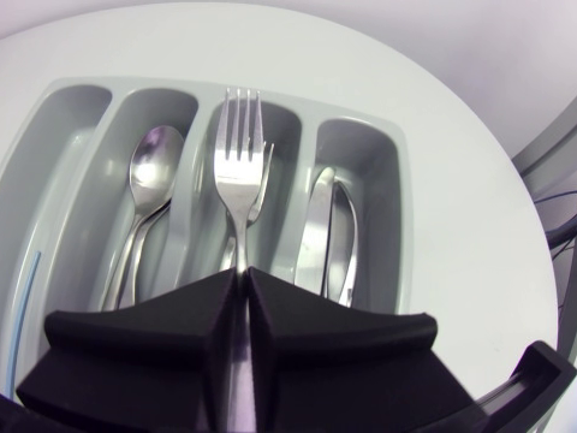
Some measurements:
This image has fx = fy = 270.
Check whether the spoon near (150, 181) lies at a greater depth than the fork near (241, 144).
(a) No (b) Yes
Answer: (b)
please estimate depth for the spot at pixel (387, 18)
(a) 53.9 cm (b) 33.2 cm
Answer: (b)
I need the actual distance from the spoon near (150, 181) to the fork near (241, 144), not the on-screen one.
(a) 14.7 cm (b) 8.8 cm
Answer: (b)
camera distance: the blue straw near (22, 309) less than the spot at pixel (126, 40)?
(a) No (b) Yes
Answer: (b)
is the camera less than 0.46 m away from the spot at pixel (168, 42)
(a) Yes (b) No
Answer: (a)
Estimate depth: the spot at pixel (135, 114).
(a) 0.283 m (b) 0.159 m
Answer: (b)
